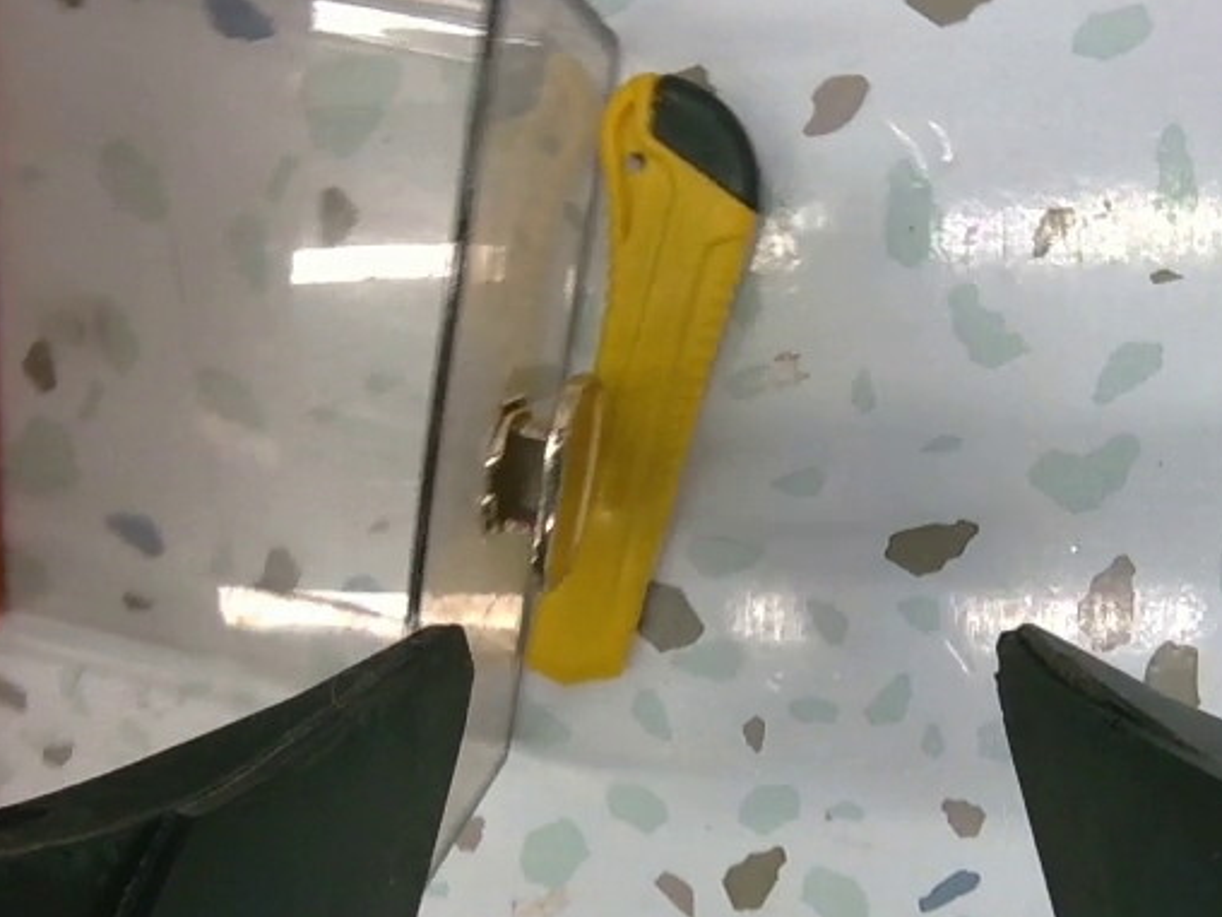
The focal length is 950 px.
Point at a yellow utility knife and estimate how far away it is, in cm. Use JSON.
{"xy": [677, 155], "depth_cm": 17.5}
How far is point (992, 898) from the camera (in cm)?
22.2
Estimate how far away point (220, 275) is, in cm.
20.5
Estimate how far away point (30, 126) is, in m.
0.201
